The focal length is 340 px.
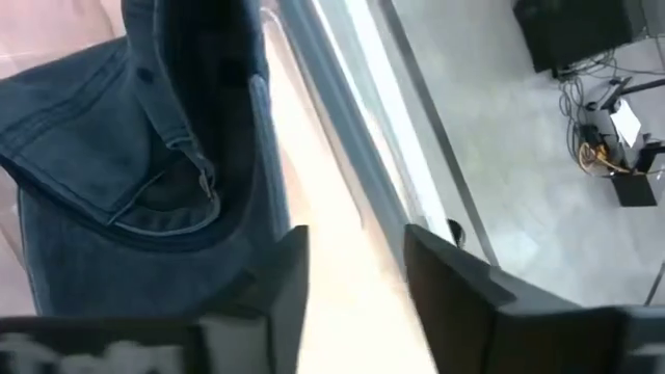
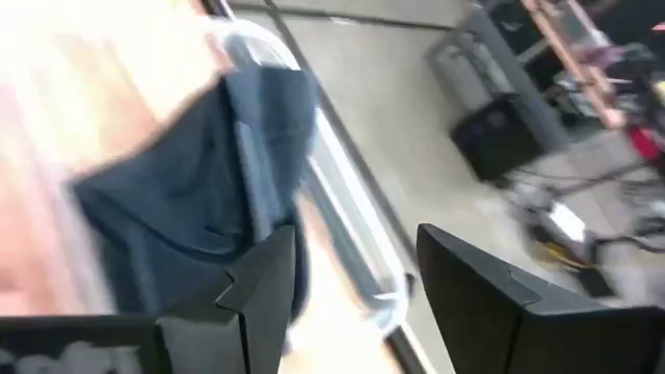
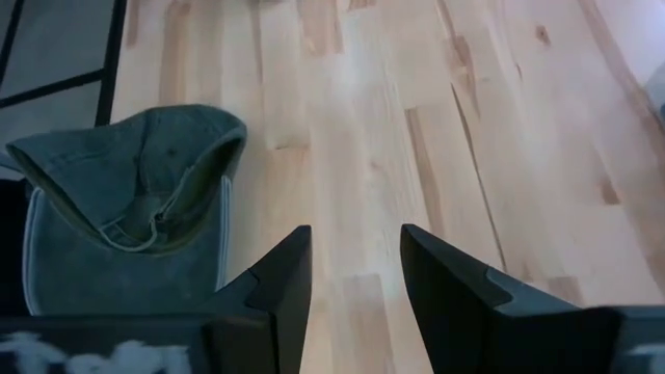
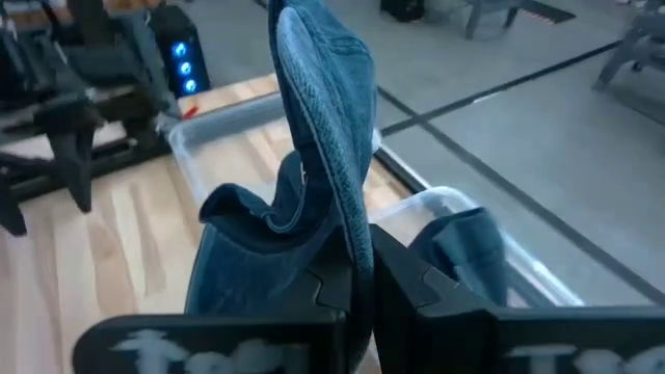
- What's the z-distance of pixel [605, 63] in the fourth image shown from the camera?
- 274.5 cm
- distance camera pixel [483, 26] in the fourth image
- 323.5 cm
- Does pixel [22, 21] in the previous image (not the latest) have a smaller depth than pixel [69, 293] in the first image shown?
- no
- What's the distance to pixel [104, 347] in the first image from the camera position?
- 3.4 cm
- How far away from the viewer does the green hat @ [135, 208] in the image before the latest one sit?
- 31.3 cm
